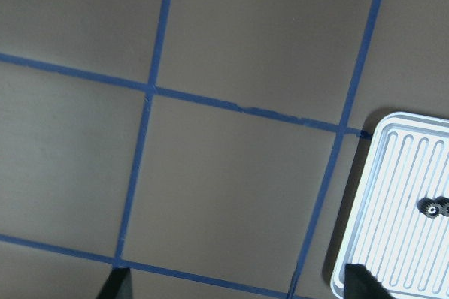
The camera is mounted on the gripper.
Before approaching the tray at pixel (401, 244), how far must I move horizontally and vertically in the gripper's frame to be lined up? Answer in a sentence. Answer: Aligning the claw with the tray at pixel (401, 244) in the gripper's frame takes 9.5 inches to the right and 4.0 inches down.
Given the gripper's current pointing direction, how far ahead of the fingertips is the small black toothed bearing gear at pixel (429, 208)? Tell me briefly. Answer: 11.0 inches ahead.
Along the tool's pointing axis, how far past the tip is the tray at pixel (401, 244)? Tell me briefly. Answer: Around 11.6 inches to go.
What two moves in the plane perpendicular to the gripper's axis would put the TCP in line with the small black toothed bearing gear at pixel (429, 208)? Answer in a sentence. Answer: Move 10.5 inches to the right and 1.9 inches down.
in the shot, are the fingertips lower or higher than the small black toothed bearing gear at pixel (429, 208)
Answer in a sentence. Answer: In the shot, the fingertips appear lower than the small black toothed bearing gear at pixel (429, 208).
